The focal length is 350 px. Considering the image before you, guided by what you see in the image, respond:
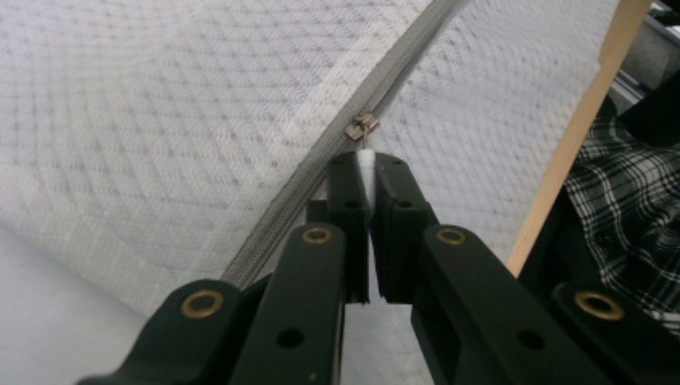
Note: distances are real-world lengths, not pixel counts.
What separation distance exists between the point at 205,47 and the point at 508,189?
0.481 feet

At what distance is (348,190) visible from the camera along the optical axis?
9.2cm

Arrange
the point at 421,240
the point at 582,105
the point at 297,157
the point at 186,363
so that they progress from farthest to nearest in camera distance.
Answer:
the point at 582,105
the point at 297,157
the point at 421,240
the point at 186,363

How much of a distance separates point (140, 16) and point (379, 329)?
0.165 meters

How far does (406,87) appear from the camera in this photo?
5.40 inches

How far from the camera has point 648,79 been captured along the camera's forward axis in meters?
1.095

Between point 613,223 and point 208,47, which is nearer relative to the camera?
point 208,47

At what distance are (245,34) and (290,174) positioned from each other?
0.226 feet

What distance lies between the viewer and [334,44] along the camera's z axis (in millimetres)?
138

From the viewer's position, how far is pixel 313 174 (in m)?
0.125

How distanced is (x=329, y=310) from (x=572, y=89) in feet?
0.614

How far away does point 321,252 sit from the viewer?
0.070 m

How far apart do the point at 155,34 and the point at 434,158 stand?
0.427 feet

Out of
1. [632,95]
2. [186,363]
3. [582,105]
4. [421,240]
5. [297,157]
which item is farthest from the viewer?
[632,95]

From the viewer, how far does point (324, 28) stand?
145 mm

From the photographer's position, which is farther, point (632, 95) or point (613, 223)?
point (632, 95)

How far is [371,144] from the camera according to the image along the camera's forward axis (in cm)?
12.7

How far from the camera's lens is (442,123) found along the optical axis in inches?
5.94

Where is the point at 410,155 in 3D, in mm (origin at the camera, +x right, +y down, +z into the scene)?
(28, -15, 140)

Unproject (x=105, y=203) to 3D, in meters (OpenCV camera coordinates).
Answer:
(-0.087, 0.004, 0.130)

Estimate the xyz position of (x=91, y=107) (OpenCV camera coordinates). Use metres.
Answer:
(-0.098, -0.034, 0.137)

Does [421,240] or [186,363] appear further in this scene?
[421,240]

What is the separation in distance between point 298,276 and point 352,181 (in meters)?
0.039
